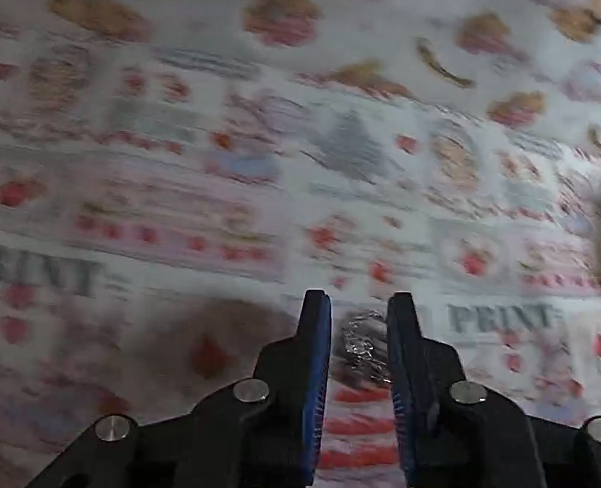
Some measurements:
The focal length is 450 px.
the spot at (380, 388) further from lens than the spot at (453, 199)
Nope.

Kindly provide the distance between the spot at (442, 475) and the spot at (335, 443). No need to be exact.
Somewhere around 6 cm.

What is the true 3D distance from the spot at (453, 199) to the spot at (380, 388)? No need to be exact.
Roughly 9 cm.

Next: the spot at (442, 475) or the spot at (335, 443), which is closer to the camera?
That's the spot at (442, 475).

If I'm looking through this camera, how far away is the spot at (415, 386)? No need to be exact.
The camera is 8 cm from the spot at (415, 386).

